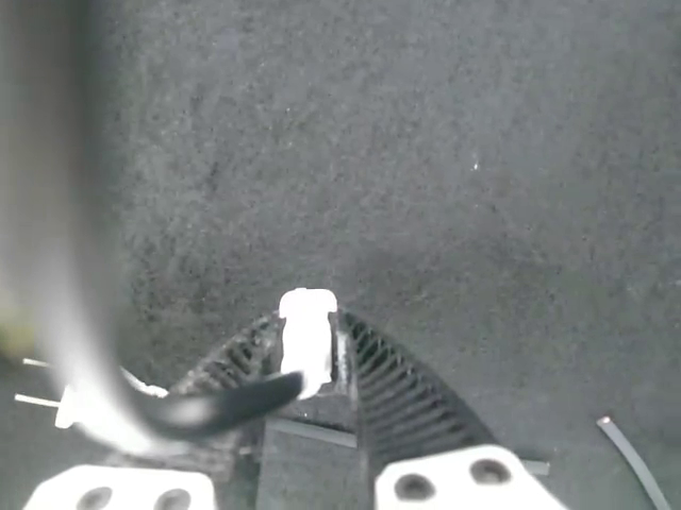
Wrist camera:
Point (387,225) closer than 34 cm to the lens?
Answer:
Yep
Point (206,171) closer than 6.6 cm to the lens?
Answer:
Nope
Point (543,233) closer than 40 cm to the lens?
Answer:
Yep
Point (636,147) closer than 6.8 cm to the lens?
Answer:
Nope
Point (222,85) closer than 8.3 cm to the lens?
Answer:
Nope
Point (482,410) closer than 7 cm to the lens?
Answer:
Nope
